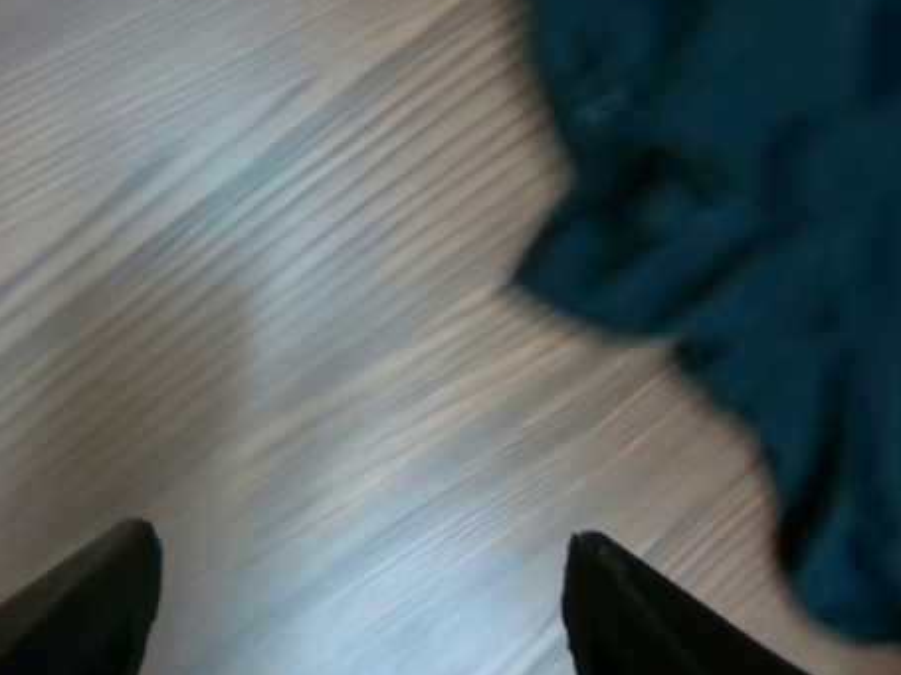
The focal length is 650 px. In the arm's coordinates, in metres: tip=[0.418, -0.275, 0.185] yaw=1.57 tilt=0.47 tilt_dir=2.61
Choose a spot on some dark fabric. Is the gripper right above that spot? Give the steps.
Dark fabric: pixel (767, 234)
Going straight down, the gripper lands at: (255, 378)
Gap right in the image ≈ 0.266 m
Gap up in the image ≈ 0.070 m
Image right, in the arm's axes = (cos(yaw), sin(yaw)) = (cos(1.57), sin(1.57)) = (0.001, 1.000)
Image up, in the arm's axes = (-sin(yaw), cos(yaw)) = (-1.000, 0.001)
Move = gap right · image right + gap up · image up = 0.266 · (0.001, 1.000) + 0.070 · (-1.000, 0.001) = (-0.070, 0.266) m
Goal = tip + move = (0.418, -0.275) + (-0.070, 0.266) = (0.348, -0.009) m
Length of the move = √((-0.070)² + 0.266²) = 0.275 m
Lined up (within 0.02 m)? 0.275 ≥ 0.02, so no
